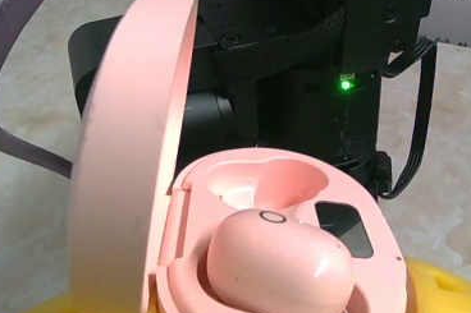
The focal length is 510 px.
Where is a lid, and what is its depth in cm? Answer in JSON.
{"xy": [133, 113], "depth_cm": 6.5}
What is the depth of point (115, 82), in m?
0.066
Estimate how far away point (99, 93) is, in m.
0.065
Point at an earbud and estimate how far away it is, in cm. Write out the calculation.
Location: (277, 266)
Opposite edges: (210, 243), (350, 295)
Size in the image = √((350 − 210)² + (295 − 243)²) = 149 px
Actual size ≈ 2.2 cm
Distance = focal length × actual size ÷ size in the image = 510 × 2.2 ÷ 149 = 7.5 cm
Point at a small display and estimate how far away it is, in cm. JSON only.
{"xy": [338, 219], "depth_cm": 9.1}
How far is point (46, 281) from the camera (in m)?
0.348
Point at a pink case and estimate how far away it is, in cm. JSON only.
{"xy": [142, 228], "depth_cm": 6.5}
